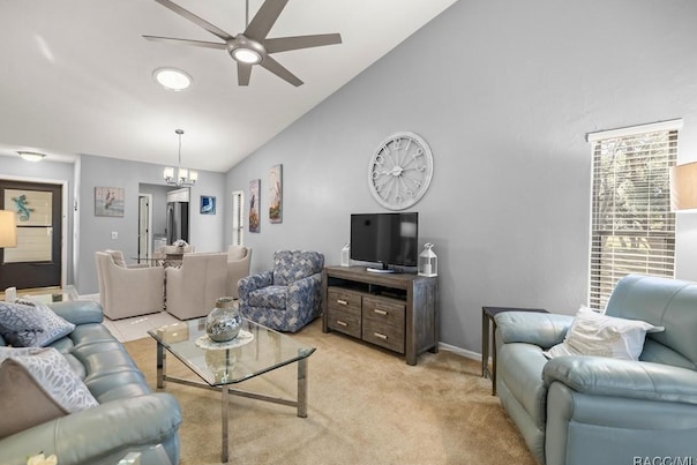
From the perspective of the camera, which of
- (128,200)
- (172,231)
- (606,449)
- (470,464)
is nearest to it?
(606,449)

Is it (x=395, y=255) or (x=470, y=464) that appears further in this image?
(x=395, y=255)

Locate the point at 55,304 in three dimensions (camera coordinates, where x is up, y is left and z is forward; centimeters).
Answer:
(-54, 221, 242)

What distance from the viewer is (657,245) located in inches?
87.8

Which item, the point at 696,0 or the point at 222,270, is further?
the point at 222,270

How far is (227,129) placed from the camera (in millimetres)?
4998

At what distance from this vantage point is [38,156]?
17.4 ft

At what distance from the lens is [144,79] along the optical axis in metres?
3.59

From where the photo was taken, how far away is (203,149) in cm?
563

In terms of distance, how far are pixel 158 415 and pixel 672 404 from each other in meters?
2.03

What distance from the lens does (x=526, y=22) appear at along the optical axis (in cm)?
271

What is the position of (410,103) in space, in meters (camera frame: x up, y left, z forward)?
(1.42, -0.68, 3.49)

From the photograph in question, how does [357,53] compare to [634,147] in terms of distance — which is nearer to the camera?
[634,147]

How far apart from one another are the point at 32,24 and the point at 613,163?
4.90m

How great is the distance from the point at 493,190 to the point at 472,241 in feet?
1.66

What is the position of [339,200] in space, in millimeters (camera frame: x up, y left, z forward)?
(435, 115, 4263)

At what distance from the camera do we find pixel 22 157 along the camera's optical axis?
5.42 m

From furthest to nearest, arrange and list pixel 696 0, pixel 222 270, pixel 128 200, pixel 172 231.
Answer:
pixel 172 231 > pixel 128 200 > pixel 222 270 > pixel 696 0

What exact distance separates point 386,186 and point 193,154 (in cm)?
395

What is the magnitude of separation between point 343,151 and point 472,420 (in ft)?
10.7

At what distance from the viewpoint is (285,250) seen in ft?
15.4

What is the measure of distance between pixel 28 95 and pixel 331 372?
14.9 ft

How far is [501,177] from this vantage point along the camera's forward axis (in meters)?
2.85
